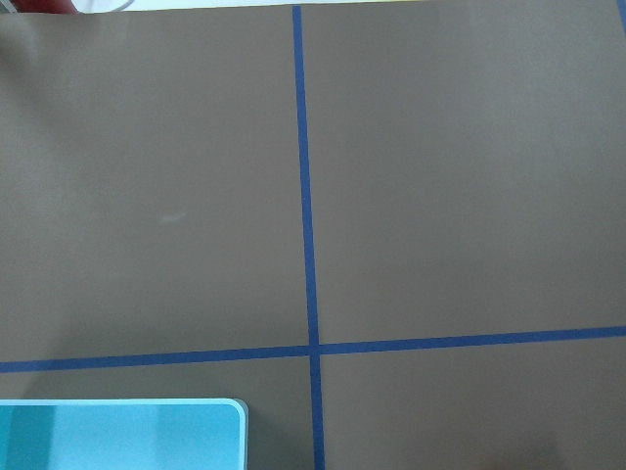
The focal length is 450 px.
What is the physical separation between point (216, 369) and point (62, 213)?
0.766 ft

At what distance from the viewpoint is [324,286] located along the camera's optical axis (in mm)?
466

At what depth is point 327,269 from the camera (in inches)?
18.52

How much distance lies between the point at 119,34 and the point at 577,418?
64.5 centimetres

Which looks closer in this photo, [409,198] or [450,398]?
[450,398]

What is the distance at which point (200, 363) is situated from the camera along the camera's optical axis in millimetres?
446

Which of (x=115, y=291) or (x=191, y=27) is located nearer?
(x=115, y=291)

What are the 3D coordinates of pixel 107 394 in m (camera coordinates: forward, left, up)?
(0.438, 0.199, -0.152)

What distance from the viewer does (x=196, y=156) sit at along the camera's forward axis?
1.636ft

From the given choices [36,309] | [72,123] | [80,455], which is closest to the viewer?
[80,455]

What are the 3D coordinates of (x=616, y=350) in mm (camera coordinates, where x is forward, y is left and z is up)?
(456, -307, -114)

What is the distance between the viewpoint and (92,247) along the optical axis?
47.2cm

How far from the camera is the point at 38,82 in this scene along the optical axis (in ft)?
1.697

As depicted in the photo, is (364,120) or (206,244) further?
(364,120)

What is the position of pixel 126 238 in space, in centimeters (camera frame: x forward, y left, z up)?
(47.5, 19.5, -0.2)

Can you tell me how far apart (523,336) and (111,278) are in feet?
1.390

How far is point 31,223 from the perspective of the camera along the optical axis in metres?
0.477

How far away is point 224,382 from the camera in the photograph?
0.442 metres

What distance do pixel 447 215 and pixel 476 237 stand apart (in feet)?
0.124

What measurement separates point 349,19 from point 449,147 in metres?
0.198

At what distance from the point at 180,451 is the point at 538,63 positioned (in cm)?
57.4

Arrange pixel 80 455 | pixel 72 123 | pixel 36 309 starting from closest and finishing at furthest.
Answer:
1. pixel 80 455
2. pixel 36 309
3. pixel 72 123

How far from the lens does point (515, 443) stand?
434mm
